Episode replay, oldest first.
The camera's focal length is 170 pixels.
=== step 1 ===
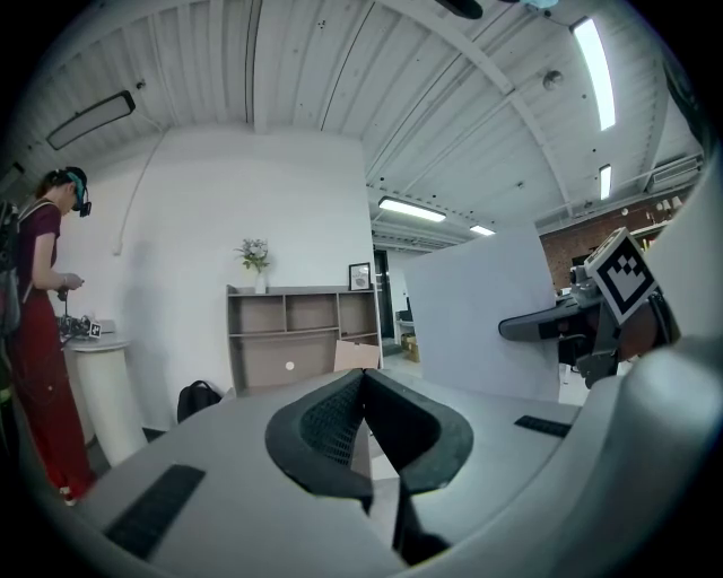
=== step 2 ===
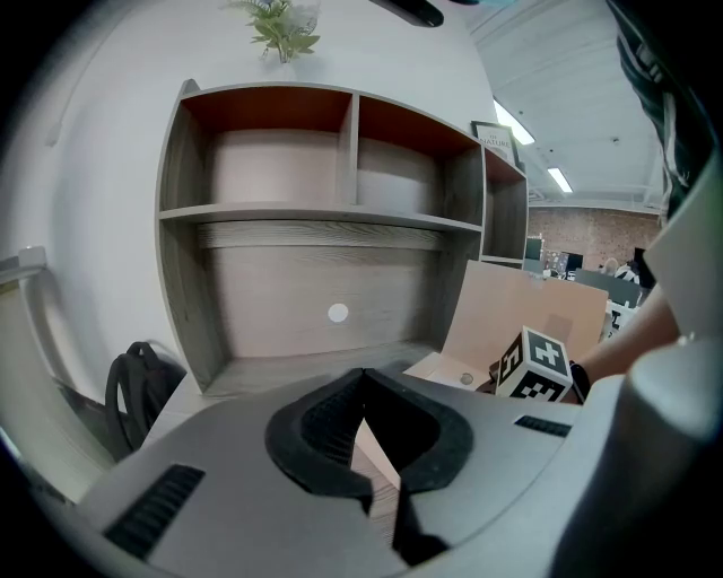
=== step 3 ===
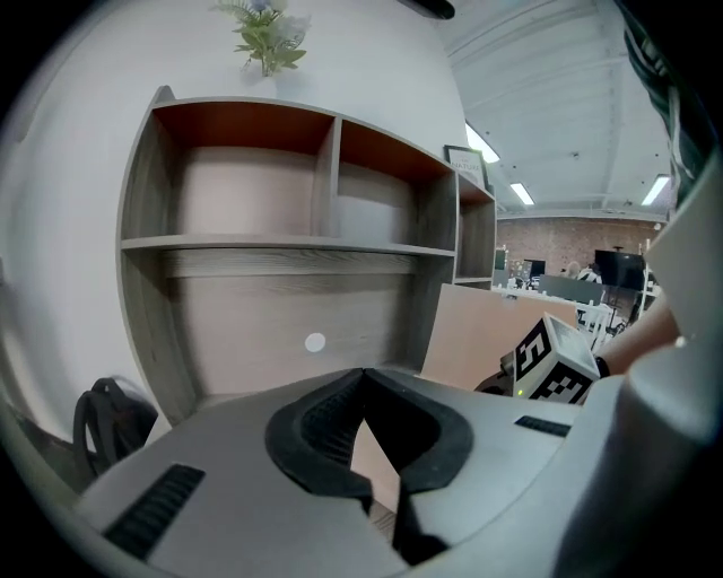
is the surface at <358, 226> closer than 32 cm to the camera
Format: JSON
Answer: {"estimate": false}
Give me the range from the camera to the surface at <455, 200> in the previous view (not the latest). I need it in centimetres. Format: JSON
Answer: {"estimate_cm": 43}
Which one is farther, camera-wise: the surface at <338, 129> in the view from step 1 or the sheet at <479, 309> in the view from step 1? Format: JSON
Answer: {"estimate": "surface at <338, 129> in the view from step 1"}
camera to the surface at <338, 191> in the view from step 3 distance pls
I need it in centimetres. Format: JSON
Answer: {"estimate_cm": 38}
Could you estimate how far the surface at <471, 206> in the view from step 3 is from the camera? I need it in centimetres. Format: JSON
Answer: {"estimate_cm": 59}
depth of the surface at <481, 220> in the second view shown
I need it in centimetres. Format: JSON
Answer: {"estimate_cm": 36}
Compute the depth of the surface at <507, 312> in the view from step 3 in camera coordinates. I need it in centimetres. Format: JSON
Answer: {"estimate_cm": 32}
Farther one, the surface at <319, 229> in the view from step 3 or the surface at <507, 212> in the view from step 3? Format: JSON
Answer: {"estimate": "surface at <507, 212> in the view from step 3"}
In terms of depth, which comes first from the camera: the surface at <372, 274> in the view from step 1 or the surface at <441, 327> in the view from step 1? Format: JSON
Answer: {"estimate": "surface at <441, 327> in the view from step 1"}
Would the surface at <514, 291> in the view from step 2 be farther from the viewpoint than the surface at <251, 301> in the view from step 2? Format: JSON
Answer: {"estimate": false}
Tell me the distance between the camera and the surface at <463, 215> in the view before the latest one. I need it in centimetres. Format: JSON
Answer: {"estimate_cm": 41}
